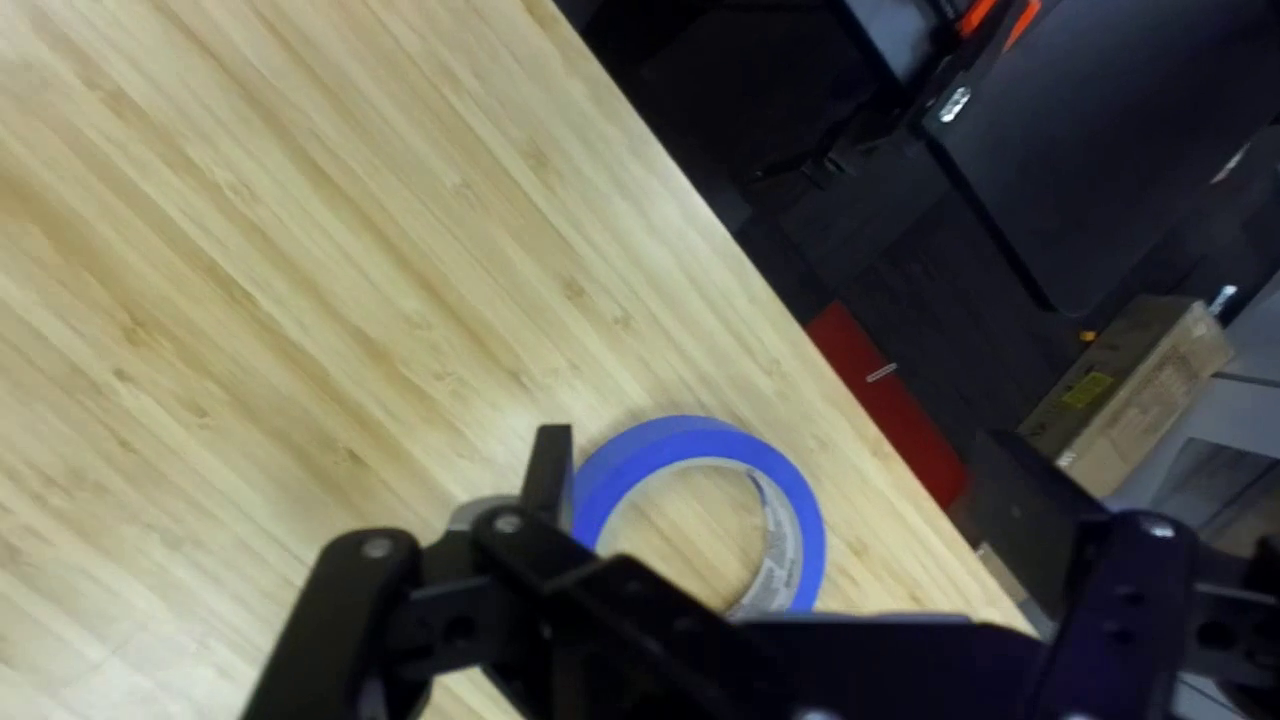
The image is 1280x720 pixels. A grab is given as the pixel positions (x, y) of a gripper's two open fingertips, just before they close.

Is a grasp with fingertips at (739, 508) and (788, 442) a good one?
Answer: Yes

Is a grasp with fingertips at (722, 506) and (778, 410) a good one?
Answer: Yes

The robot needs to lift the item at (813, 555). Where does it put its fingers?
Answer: [[718, 490], [768, 413]]

